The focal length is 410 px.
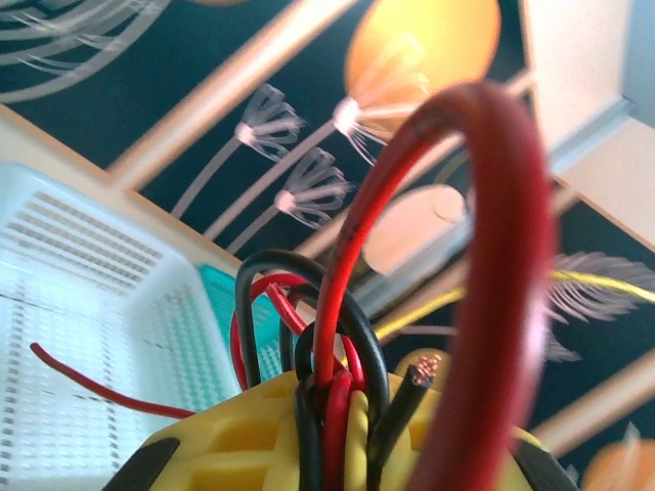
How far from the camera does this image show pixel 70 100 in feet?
1.465

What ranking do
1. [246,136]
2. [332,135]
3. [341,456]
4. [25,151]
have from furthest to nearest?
[332,135]
[246,136]
[25,151]
[341,456]

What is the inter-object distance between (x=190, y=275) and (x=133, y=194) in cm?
13.7

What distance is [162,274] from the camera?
1.800 feet

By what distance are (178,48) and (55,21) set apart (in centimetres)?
11.7

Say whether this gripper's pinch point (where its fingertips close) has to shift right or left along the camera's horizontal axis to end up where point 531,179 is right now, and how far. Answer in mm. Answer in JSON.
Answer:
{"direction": "right", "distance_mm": 19}

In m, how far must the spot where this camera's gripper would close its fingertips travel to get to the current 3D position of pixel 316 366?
0.015

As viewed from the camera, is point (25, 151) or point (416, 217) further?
point (416, 217)

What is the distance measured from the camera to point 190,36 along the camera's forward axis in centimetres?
45.5

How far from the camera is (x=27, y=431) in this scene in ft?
1.112

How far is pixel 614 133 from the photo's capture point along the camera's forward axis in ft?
2.873

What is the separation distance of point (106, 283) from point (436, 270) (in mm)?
688

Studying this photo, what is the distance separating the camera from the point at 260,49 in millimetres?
497

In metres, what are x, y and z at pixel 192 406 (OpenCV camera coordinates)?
(-0.148, 0.177, 0.448)

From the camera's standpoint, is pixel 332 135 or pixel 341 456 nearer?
pixel 341 456

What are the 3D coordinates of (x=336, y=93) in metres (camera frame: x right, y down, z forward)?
(0.015, -0.223, 0.583)

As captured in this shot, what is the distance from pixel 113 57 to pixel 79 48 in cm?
3.2

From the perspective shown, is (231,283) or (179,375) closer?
(179,375)

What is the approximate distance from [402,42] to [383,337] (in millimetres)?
618

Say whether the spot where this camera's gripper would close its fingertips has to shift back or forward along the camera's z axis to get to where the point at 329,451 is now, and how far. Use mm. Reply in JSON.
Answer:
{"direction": "back", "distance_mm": 24}

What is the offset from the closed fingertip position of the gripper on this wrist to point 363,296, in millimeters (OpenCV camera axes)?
(90, 81, 874)

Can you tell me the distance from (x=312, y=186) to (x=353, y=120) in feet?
0.422

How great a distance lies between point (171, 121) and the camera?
1.672ft

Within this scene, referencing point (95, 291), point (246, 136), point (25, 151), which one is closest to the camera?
point (25, 151)

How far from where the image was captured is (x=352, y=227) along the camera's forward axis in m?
0.072

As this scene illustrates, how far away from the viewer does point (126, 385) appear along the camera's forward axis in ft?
1.518

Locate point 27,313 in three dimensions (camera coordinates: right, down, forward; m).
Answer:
(-0.309, 0.068, 0.415)
